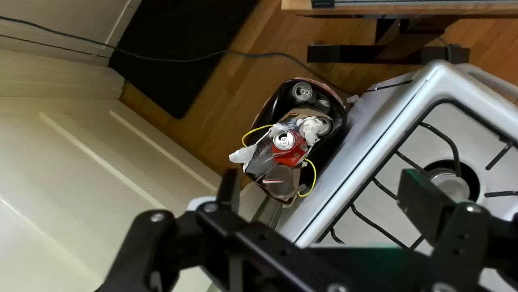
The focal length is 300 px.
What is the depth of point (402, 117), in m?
0.481
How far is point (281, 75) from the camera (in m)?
1.448
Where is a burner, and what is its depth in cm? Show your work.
Location: (461, 187)
Edges: (435, 161), (477, 197)
Apparent size = sqrt((477 - 435)^2 + (197 - 161)^2) = 55 px
Physical size: about 9.0 cm
Distance = focal length * physical size / apparent size = 300 * 9.0 / 55 = 49.1 cm
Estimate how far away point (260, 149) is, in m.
0.796
